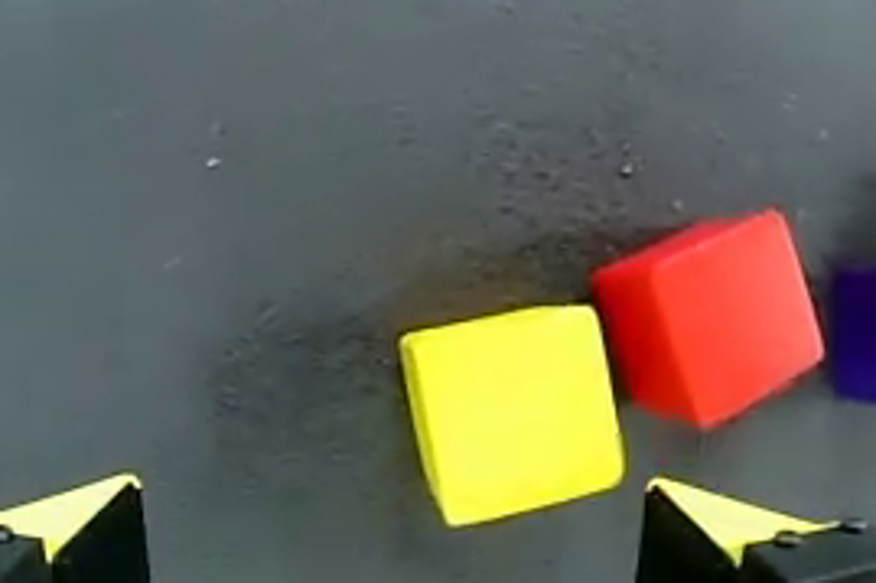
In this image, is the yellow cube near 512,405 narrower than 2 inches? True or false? True
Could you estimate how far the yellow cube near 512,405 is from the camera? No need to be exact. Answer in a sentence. I'd estimate 4 inches.
